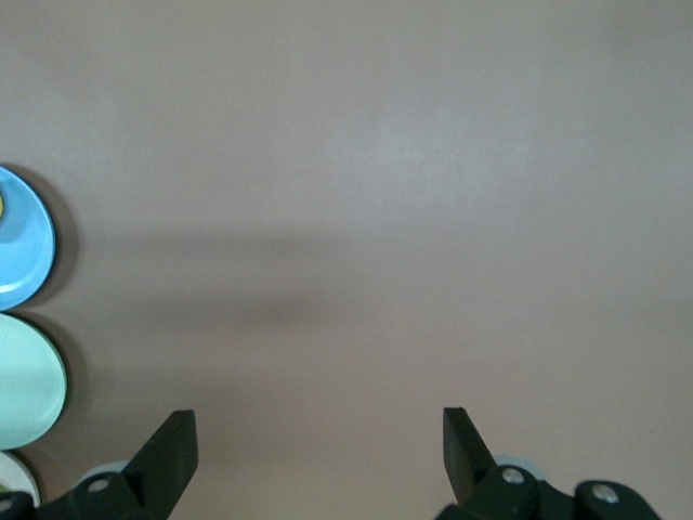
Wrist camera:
Input: How far away from the viewer does the spot at pixel (140, 453) sit? (in centimeters)
Output: 11.9
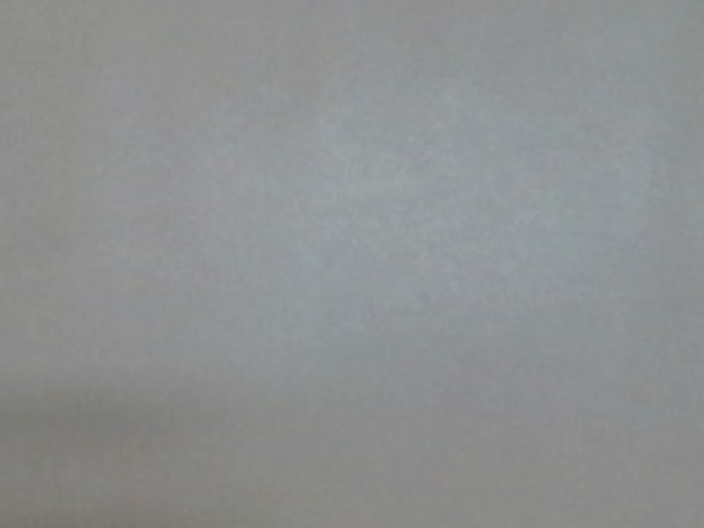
Input: How far away from the viewer does the spot at pixel (663, 159) sit? (in centimeters)
Output: 62.3
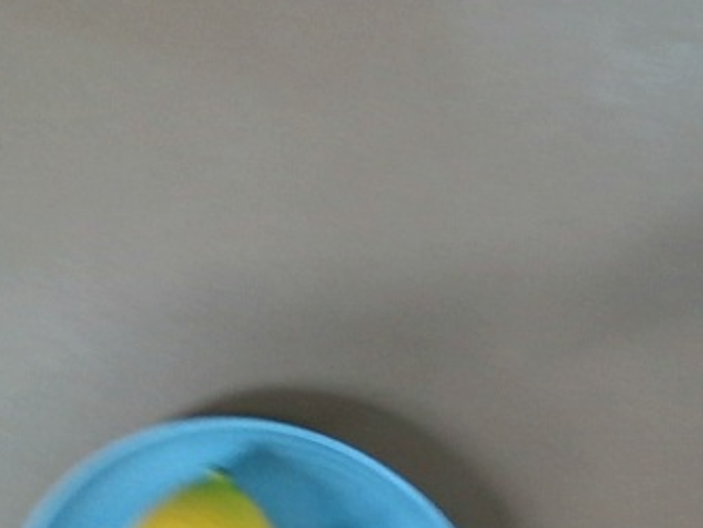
Input: How far away from the viewer does the spot at pixel (412, 482) sit? (in centimeters)
Output: 30.7
